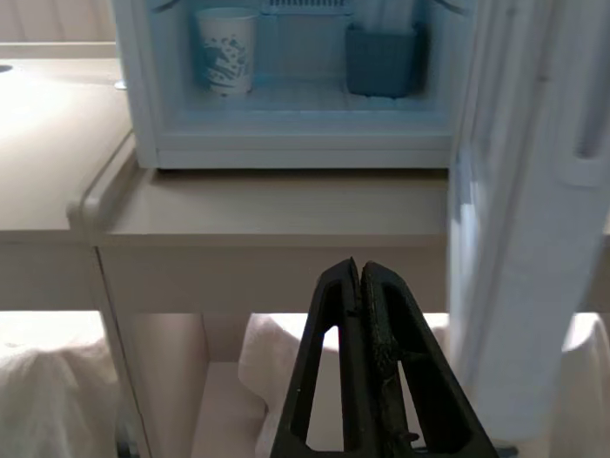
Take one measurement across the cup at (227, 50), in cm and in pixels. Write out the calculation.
Real span ≈ 6.0 cm
Edges: (203, 50), (253, 50)
Span in pixels = 253 − 203 = 50 px
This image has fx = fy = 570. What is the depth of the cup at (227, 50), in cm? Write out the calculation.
Depth = focal length × real span ÷ span in pixels = 570 × 6.0 ÷ 50 = 68.4 cm
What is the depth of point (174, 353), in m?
0.825
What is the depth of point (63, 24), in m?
1.067
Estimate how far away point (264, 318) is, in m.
0.844
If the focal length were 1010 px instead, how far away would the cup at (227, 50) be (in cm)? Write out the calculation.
Depth = focal length × real span ÷ span in pixels = 1010 × 6.0 ÷ 50 = 121.2 cm
